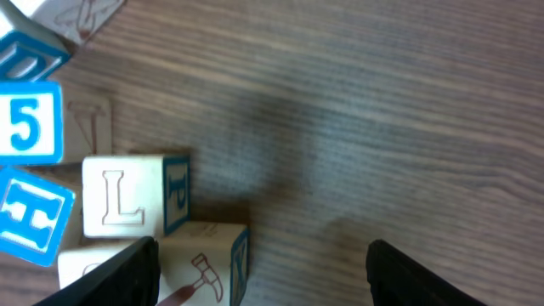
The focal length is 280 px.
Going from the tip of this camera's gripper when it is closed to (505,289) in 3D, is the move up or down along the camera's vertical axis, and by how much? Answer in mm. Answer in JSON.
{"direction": "down", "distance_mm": 28}

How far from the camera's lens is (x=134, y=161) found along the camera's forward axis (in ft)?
0.329

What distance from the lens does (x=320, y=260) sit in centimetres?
12.7

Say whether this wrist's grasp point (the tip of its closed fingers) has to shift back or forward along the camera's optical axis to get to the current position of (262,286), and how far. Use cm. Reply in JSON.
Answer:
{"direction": "forward", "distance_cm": 3.4}

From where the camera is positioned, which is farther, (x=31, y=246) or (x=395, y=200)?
(x=395, y=200)

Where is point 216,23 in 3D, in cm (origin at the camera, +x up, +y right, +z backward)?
(6.0, -2.5, -12.9)

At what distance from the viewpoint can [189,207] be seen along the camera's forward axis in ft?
0.424

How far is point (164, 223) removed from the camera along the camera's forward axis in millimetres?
101

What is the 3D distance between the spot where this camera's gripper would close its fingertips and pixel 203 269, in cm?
2.4

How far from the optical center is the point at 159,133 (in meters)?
0.130

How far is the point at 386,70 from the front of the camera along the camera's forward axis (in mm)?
126

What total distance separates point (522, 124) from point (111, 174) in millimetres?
175

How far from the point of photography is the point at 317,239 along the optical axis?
127 millimetres

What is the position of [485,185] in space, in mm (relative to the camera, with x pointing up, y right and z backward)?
(-16, 99, -125)

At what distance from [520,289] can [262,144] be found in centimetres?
13.4

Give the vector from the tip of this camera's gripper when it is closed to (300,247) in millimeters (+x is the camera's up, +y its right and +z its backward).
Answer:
(-10, 15, -33)

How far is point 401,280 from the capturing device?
0.072m

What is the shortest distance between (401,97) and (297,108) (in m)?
0.048

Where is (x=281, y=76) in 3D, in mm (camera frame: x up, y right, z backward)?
(35, 6, -128)

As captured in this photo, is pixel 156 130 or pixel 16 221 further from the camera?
pixel 156 130

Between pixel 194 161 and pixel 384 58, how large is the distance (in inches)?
3.94

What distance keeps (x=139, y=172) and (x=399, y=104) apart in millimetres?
113

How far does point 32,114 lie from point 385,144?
0.472 feet

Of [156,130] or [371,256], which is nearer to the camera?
[371,256]

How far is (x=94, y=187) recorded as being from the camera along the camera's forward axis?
0.330 ft
